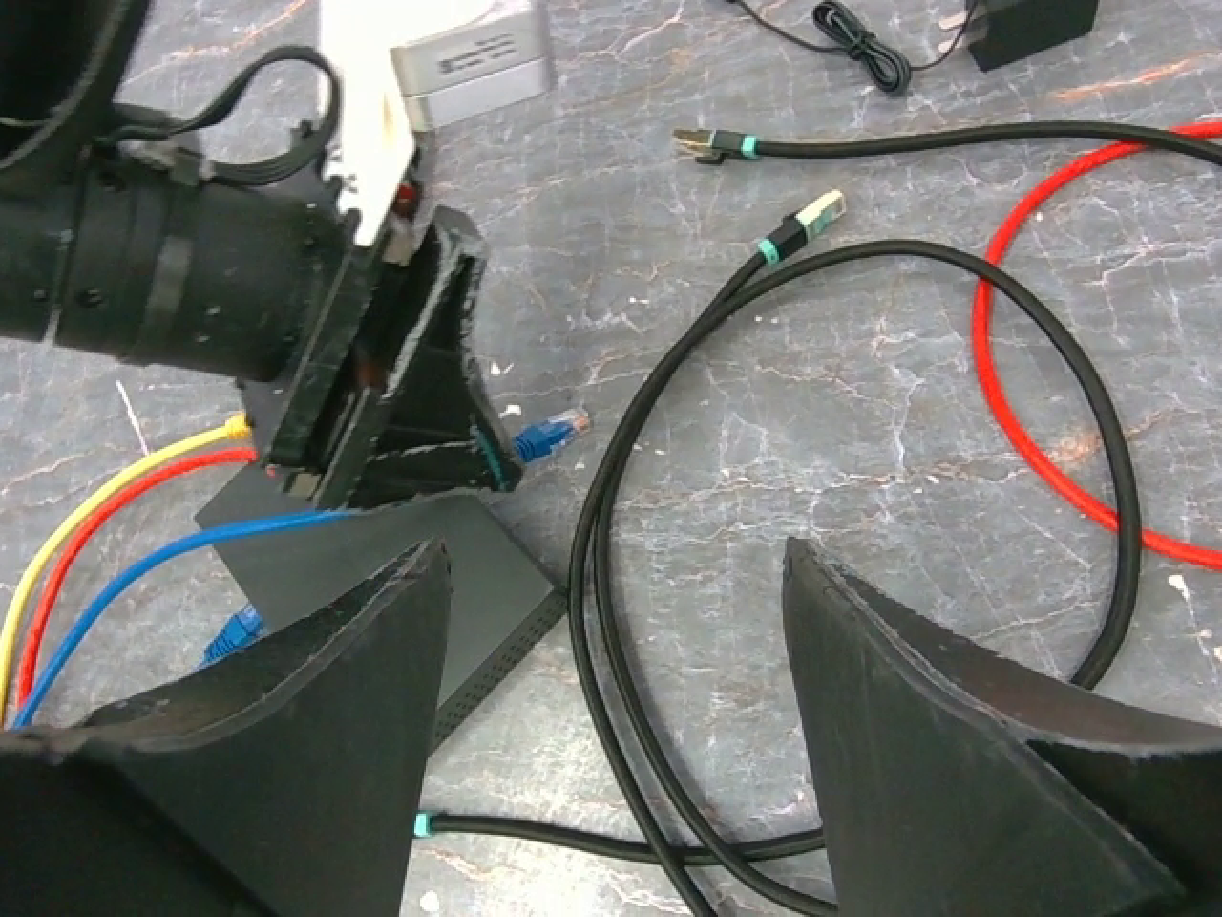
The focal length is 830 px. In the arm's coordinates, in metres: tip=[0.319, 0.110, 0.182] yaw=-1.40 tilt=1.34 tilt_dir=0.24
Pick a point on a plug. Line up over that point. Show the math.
Plug: pixel (1011, 42)
Where the gripper would land: (757, 703)
Offset right in the picture ~ 0.138 m
Offset up in the picture ~ 0.276 m
Picture right, in the arm's axes = (cos(yaw), sin(yaw)) = (cos(-1.40), sin(-1.40)) = (0.170, -0.985)
Picture up, in the arm's axes = (-sin(yaw), cos(yaw)) = (0.985, 0.170)
Move = offset right * picture right + offset up * picture up = 0.138 * (0.170, -0.985) + 0.276 * (0.985, 0.170) = (0.295, -0.089) m
Goal = tip + move = (0.319, 0.110) + (0.295, -0.089) = (0.614, 0.021) m
Distance to move = sqrt(0.295**2 + (-0.089)**2) = 0.308 m
Lined up before moving (within 0.02 m)? 0.308 >= 0.02, so no
